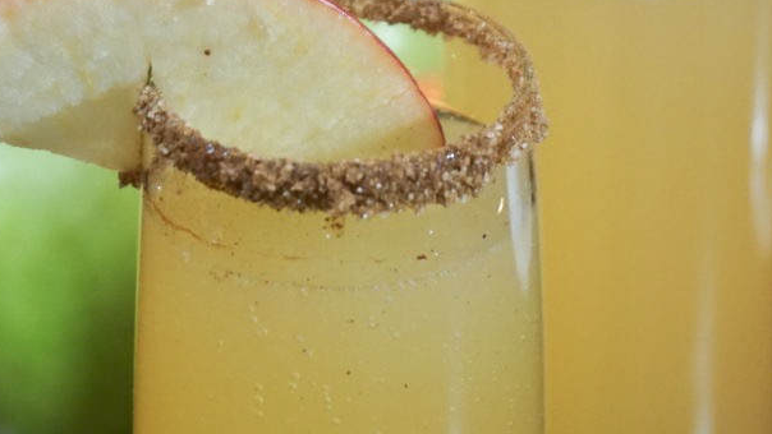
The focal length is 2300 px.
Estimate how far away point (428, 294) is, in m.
0.288
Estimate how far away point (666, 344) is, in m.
0.355
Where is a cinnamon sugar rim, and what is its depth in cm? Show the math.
Location: (370, 172)
Opposite edges: (125, 180), (538, 91)
Size in the image = √((538 − 125)² + (180 − 91)²) = 422 px
Real size ≈ 5.1 cm
Depth = focal length × real size / size in the image = 2300 × 5.1 / 422 = 27.8 cm
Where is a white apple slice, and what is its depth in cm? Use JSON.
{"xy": [174, 45], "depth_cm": 28.5}
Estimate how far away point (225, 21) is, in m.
0.284
